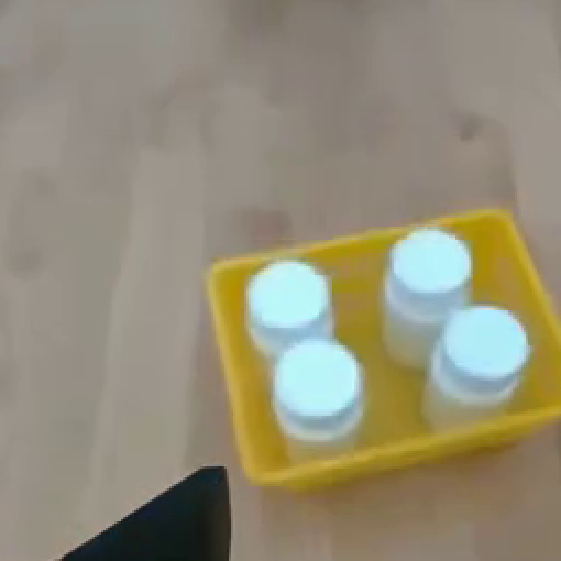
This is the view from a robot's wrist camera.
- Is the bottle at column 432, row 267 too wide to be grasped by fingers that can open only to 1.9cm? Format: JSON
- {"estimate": true}
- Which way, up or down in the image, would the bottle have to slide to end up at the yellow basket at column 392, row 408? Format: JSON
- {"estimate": "down"}
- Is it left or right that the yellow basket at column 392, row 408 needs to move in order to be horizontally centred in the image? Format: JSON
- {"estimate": "left"}
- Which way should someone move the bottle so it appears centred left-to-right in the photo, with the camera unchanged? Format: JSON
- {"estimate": "left"}
